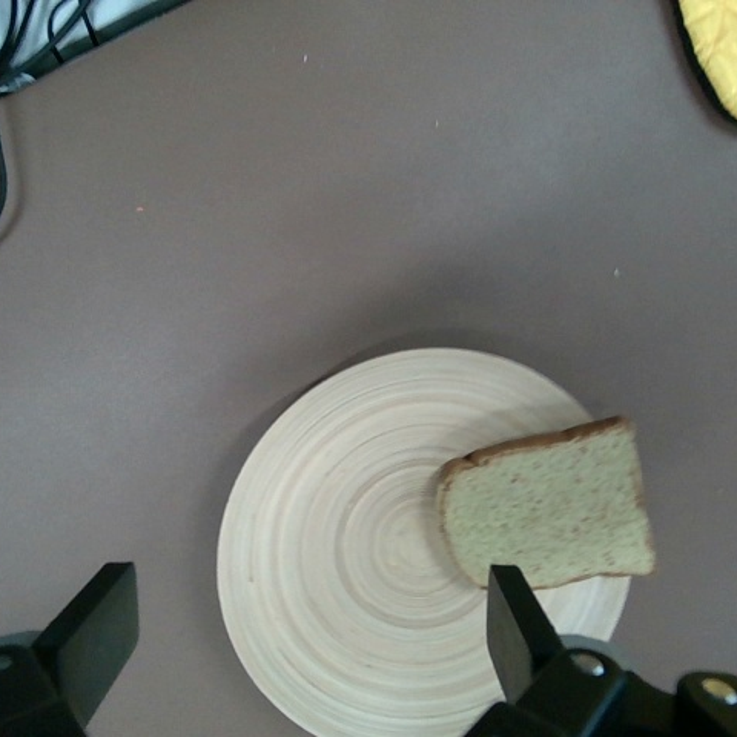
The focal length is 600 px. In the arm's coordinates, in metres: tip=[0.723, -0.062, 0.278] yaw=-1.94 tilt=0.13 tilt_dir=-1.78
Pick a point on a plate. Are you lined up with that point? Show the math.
Plate: at (353, 618)
Going straight down, the gripper lands at: (291, 443)
Error right in the picture ≈ 0.044 m
Error up in the picture ≈ -0.138 m
Picture right, in the arm's axes = (cos(yaw), sin(yaw)) = (cos(-1.94), sin(-1.94)) = (-0.361, -0.933)
Picture up, in the arm's axes = (-sin(yaw), cos(yaw)) = (0.933, -0.361)
Move = error right * picture right + error up * picture up = 0.044 * (-0.361, -0.933) + (-0.138) * (0.933, -0.361) = (-0.145, 0.009) m
Goal = tip + move = (0.723, -0.062) + (-0.145, 0.009) = (0.578, -0.053) m
Distance to move = sqrt((-0.145)^2 + 0.009^2) = 0.145 m
Lined up (within 0.02 m)? 0.145 >= 0.02, so no
